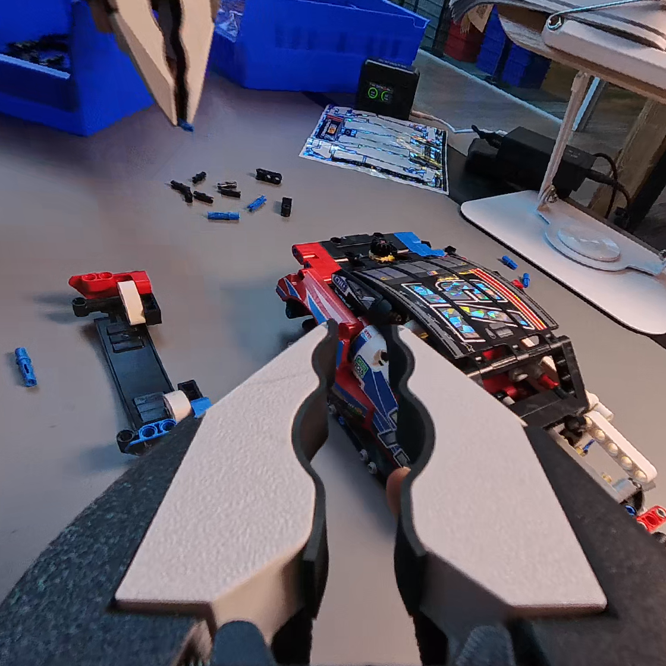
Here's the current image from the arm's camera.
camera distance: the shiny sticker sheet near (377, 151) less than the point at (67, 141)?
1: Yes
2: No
2
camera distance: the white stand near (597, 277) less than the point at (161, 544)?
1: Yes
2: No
2
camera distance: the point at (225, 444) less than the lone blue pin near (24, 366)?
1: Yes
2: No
1
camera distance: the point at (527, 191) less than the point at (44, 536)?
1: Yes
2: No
2
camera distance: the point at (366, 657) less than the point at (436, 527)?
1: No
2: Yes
1
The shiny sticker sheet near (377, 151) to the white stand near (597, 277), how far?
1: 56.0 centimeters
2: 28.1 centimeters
2
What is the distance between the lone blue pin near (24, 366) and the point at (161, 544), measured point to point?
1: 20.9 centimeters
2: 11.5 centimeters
1
